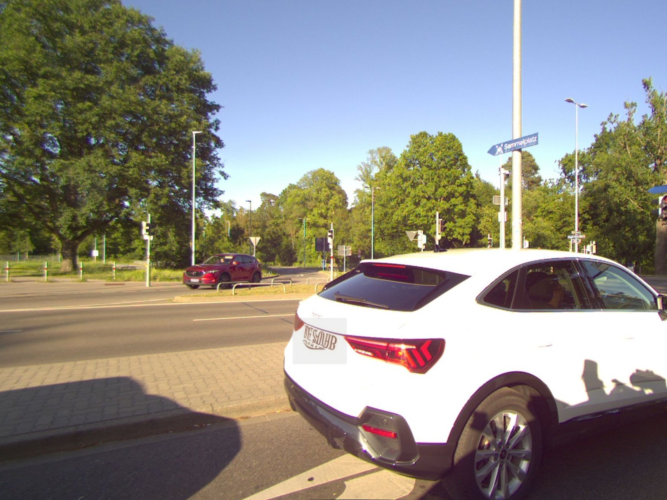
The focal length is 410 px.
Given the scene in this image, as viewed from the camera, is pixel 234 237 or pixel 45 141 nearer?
pixel 45 141

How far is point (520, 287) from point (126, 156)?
3286 cm

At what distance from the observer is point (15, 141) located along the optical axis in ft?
91.7

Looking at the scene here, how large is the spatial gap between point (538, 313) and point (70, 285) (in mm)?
20516

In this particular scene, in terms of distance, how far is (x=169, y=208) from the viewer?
31.0 metres

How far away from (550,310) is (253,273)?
19240mm

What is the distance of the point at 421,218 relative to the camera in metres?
61.1

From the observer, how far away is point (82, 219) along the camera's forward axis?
99.8 ft

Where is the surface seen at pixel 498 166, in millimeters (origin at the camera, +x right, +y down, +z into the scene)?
(8993, -4335, 21747)

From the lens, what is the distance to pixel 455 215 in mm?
61853

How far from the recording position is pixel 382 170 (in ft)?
259

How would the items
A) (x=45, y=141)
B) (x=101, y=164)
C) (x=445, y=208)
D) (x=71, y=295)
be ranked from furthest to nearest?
1. (x=445, y=208)
2. (x=45, y=141)
3. (x=101, y=164)
4. (x=71, y=295)

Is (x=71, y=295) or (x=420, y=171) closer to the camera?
(x=71, y=295)

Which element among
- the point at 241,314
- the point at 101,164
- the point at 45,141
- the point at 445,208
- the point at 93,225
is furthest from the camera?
the point at 445,208

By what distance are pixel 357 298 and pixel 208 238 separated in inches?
1620

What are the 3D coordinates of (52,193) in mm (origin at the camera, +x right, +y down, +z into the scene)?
(-23038, -4420, 35439)

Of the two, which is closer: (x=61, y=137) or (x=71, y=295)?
(x=71, y=295)

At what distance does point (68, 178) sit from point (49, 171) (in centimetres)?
387

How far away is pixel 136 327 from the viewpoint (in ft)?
26.4

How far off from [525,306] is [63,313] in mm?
10330

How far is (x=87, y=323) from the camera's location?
27.5 ft

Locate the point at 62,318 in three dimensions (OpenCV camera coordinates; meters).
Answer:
(-5.62, 1.38, 8.93)

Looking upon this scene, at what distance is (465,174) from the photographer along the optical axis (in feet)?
199
